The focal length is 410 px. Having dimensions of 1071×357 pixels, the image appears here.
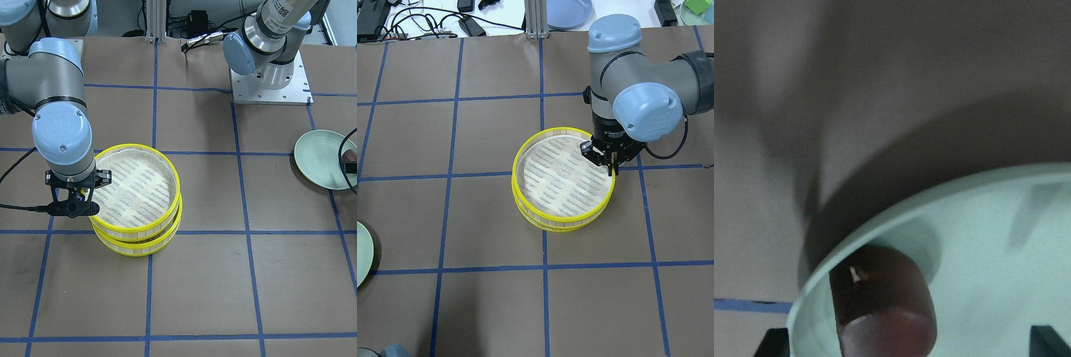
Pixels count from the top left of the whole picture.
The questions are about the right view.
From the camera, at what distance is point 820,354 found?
0.659ft

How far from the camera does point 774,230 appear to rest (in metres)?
0.165

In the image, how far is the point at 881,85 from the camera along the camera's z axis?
12.9 cm

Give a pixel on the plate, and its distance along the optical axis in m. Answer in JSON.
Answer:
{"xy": [1031, 270], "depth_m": 0.194}

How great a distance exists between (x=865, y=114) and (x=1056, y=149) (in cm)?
7.2

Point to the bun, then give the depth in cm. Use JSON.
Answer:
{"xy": [883, 319], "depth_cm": 14.2}

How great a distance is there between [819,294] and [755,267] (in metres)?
0.032

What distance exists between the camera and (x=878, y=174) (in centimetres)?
15.1

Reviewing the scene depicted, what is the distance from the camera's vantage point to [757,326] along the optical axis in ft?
0.687

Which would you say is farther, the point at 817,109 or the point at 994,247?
the point at 994,247

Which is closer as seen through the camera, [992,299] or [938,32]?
[938,32]

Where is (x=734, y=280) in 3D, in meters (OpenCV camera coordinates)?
(-0.073, 0.047, 0.184)

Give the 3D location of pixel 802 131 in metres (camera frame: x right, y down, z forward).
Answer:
(-0.030, -0.016, 0.136)

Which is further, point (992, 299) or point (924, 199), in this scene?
point (992, 299)

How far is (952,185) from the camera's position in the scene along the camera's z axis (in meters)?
0.131

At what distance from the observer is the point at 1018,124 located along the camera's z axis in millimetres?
143

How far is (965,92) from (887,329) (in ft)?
0.286

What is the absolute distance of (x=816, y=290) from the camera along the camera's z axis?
0.547ft
